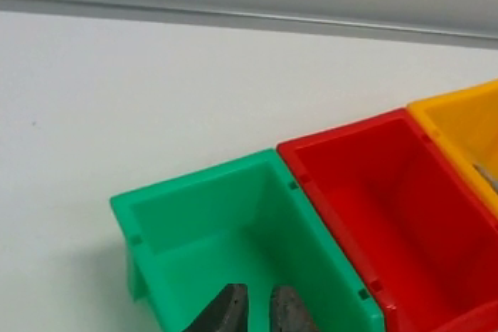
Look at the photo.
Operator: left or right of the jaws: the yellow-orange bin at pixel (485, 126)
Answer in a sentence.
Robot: Horizontally, the yellow-orange bin at pixel (485, 126) is offset from the gripper to the right.
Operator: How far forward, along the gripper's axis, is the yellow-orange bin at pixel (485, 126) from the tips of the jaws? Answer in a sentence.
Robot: Along the tool axis, the yellow-orange bin at pixel (485, 126) sits beyond the tool tip by 315 mm.
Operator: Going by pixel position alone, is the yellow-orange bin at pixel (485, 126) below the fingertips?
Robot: No.
